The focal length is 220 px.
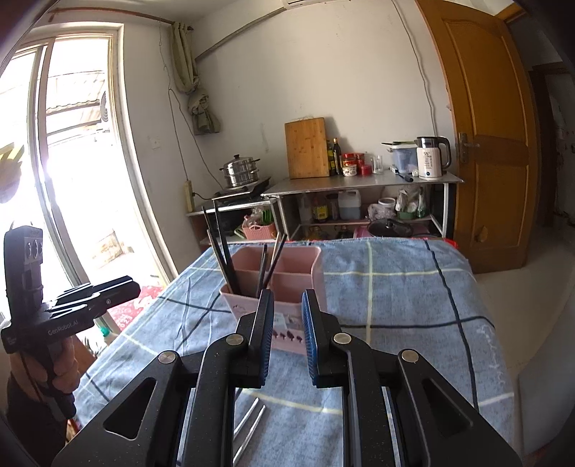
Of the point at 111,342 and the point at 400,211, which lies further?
the point at 400,211

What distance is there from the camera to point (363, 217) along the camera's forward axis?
150.8cm

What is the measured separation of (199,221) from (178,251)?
0.29m

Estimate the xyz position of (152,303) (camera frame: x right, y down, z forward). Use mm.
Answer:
(-361, 169, 504)

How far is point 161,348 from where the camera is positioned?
1.167ft

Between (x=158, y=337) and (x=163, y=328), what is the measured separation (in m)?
0.03

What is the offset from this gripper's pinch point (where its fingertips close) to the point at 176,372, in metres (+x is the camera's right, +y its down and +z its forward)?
(-0.039, 0.009, -0.069)

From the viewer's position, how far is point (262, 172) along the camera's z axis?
1.74 meters

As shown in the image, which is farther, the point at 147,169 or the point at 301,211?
the point at 301,211

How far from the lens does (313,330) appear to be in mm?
86

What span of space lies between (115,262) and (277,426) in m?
4.00

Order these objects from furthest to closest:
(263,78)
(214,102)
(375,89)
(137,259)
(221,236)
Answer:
(137,259)
(214,102)
(263,78)
(375,89)
(221,236)

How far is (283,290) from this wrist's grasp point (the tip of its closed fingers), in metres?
0.20

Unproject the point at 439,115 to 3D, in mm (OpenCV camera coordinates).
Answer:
(1090, -896, 1093)

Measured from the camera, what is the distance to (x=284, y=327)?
30.3 cm

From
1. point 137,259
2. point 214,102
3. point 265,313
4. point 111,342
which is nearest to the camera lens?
point 265,313

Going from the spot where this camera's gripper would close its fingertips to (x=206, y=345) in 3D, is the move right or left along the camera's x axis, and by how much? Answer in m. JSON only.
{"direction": "left", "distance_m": 0.145}

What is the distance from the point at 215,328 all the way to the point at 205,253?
0.39 meters

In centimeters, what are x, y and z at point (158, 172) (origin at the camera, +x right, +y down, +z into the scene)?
(-87.0, -46.8, 128.1)

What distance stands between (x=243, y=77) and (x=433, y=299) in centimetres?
188.2

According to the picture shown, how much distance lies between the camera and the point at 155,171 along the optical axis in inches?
49.57

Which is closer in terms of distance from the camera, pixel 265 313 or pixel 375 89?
pixel 265 313

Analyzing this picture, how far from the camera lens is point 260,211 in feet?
4.76

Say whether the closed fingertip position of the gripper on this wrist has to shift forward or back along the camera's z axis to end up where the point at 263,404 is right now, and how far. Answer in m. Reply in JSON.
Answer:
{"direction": "forward", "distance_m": 0.110}

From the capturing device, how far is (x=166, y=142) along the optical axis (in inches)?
51.39

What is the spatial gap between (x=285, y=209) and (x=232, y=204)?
1.128ft

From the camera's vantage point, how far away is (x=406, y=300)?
1.134ft
